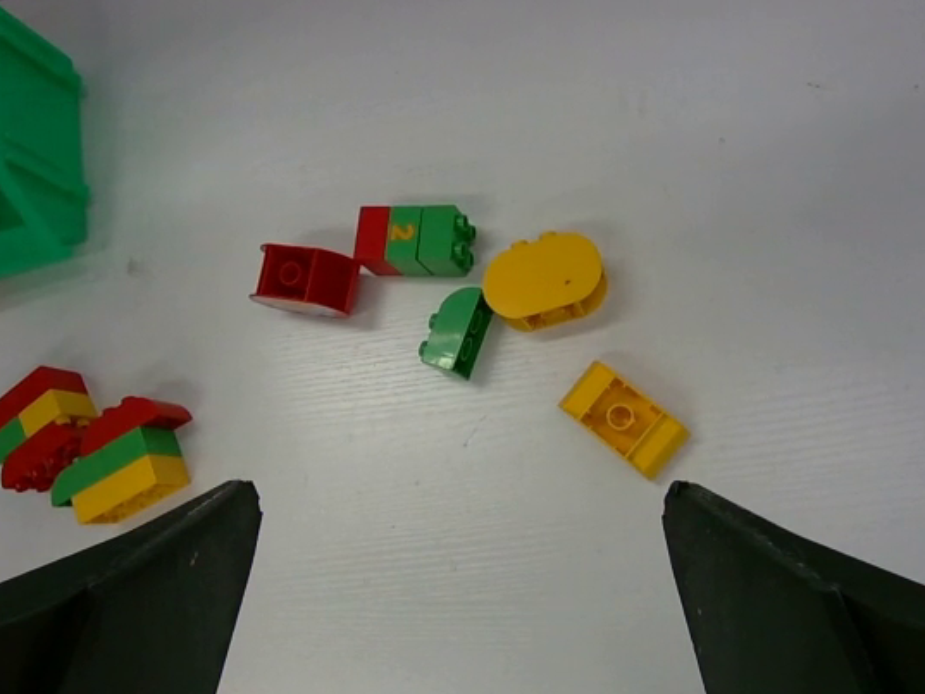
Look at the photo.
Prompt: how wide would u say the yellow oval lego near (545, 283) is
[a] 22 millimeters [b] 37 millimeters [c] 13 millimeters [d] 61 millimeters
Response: d

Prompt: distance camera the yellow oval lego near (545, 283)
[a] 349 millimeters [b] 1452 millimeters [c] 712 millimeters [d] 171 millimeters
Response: a

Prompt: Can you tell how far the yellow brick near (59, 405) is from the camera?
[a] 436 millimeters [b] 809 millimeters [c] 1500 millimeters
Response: a

